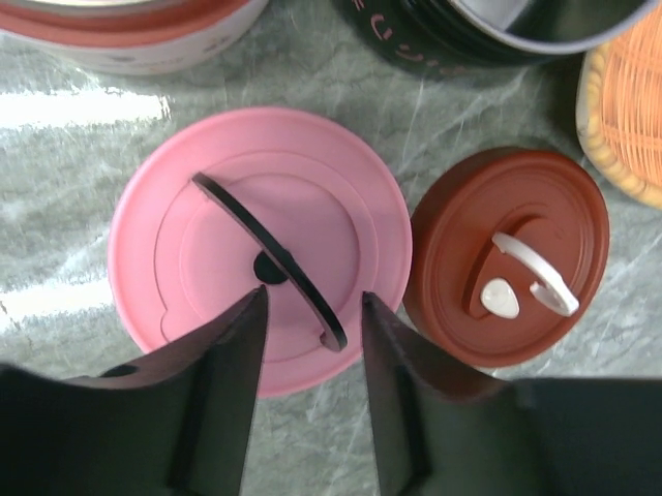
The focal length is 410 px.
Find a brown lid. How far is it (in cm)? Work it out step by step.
Position in the image: (536, 196)
Opposite edges: (497, 366), (518, 149)
Span in pixels = √((518 − 497)² + (366 − 149)²) = 218 px
Actual span ≈ 11.2 cm
Depth = focal length × actual span / span in pixels = 410 × 11.2 / 218 = 21.1 cm
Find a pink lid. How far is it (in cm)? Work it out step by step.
Position in the image: (308, 180)
Opposite edges: (124, 192), (400, 299)
Span in pixels = √((400 − 124)² + (299 − 192)²) = 296 px
Actual span ≈ 12.0 cm
Depth = focal length × actual span / span in pixels = 410 × 12.0 / 296 = 16.6 cm
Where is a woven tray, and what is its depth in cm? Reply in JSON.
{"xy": [619, 100], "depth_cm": 18.9}
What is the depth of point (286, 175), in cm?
15.6
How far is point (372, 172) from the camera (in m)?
0.16
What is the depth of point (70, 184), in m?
0.15
